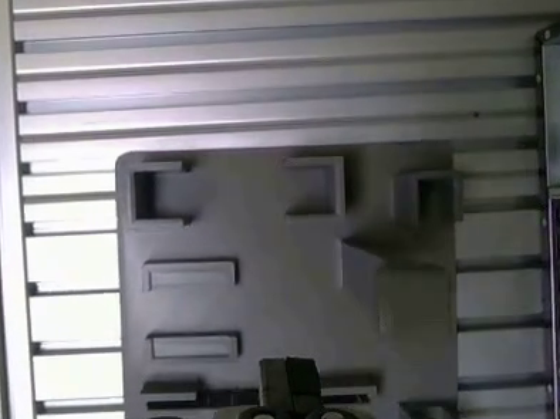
depth at the surface at [208, 279]:
0.350 m
the surface at [2, 165] depth:
0.354 m
lens-to-surface at [485, 144] distance:
0.376 m
